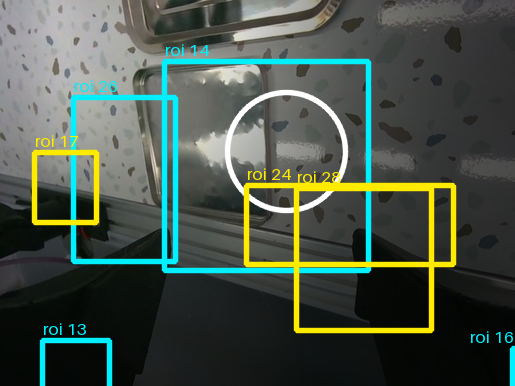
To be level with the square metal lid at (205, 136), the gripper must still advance 22.1 cm.
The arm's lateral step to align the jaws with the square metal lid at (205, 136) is 7.0 cm to the left.
